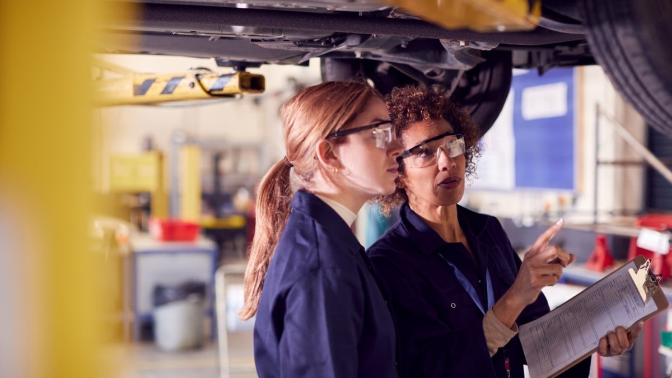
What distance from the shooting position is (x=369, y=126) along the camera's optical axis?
1.56 meters

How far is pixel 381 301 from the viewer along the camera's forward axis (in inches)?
60.2

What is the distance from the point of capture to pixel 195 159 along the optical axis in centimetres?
1200

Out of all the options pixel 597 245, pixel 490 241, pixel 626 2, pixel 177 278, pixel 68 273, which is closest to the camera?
pixel 68 273

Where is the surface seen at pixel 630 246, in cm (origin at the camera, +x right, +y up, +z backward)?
(198, -39, -457)

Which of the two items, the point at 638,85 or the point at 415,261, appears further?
the point at 415,261

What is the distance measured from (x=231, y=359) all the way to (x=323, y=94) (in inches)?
203

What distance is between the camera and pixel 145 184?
38.6 ft

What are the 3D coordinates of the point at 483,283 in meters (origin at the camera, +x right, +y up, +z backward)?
(0.42, -0.27, -1.97)

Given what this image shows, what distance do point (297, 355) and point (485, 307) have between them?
74 centimetres

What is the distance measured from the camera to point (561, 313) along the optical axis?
2.01 m

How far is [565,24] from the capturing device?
1.54 m

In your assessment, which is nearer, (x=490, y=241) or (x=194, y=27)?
(x=194, y=27)

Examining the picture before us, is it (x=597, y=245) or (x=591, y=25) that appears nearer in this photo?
(x=591, y=25)

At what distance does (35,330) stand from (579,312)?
5.24 ft

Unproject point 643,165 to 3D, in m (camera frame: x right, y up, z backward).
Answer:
(2.40, 0.18, -5.33)

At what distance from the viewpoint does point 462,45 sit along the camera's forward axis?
1.94 metres

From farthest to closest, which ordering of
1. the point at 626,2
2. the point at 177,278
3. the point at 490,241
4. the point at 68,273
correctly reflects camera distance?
the point at 177,278
the point at 490,241
the point at 626,2
the point at 68,273

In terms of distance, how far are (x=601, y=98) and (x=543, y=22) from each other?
5620mm

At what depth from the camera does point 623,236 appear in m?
4.79

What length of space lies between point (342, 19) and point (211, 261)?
636 cm

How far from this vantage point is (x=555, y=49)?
2393 mm

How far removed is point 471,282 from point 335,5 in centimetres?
91
